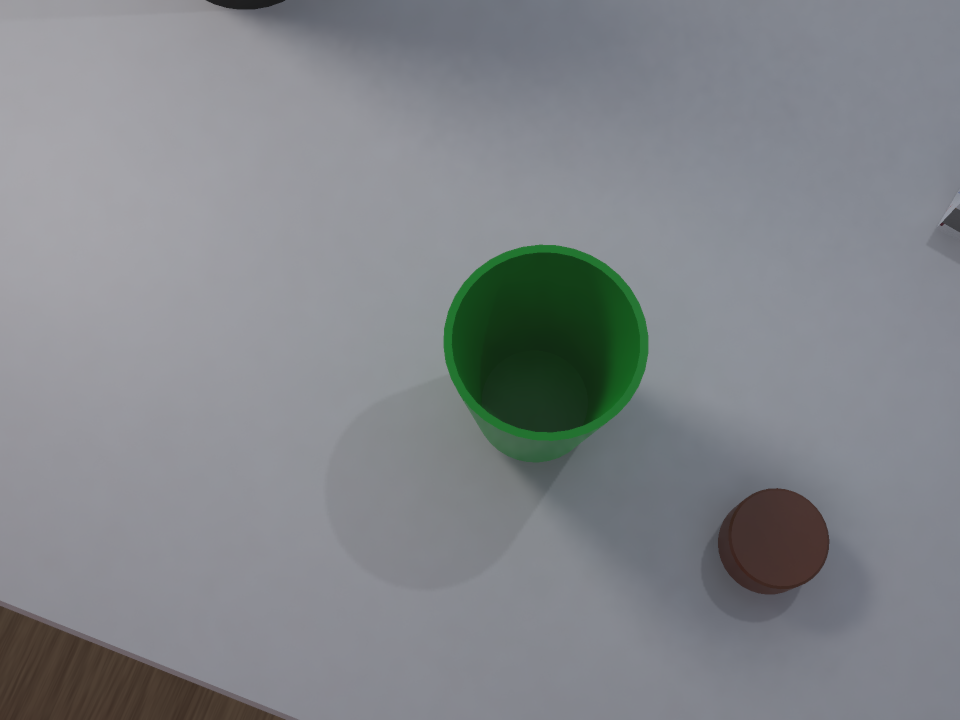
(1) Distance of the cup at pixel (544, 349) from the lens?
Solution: 51.9 cm
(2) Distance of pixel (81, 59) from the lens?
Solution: 56.4 cm
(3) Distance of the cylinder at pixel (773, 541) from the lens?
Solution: 47.8 cm
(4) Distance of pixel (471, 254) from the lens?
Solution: 53.7 cm
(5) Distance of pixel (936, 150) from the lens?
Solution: 55.2 cm
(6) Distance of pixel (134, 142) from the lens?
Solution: 55.2 cm
